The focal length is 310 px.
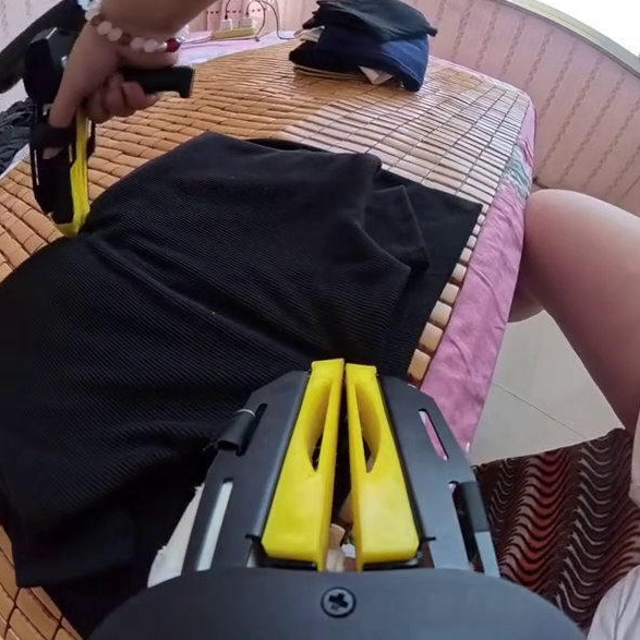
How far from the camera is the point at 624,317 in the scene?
0.221m

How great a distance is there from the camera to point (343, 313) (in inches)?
8.19

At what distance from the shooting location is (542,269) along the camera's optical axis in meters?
0.354

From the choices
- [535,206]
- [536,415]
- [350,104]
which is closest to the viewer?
[535,206]

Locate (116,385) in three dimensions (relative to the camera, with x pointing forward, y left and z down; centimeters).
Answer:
(18.7, 14.4, 4.1)

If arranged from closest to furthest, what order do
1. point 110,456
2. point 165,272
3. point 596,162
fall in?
1. point 110,456
2. point 165,272
3. point 596,162

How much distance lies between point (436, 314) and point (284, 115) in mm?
432

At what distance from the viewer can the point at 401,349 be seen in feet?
0.684

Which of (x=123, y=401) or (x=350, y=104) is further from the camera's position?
(x=350, y=104)

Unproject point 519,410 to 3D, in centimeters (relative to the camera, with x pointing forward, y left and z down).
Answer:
(79.5, -61.9, 26.7)

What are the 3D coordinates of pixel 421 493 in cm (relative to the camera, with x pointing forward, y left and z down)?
(6.5, -2.5, 4.2)

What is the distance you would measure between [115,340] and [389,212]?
0.868 ft

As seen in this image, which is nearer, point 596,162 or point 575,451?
point 575,451

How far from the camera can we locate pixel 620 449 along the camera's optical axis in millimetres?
203

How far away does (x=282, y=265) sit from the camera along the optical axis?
0.238 meters

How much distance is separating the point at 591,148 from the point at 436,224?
189.7 cm

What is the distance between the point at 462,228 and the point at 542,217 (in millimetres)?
198

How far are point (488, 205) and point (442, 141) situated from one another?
0.566ft

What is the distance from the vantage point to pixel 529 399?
817 millimetres

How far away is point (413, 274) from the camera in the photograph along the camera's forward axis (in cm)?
24.0

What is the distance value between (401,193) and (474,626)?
1.082ft

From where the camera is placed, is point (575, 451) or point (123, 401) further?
point (575, 451)

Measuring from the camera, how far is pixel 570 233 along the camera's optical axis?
0.998ft
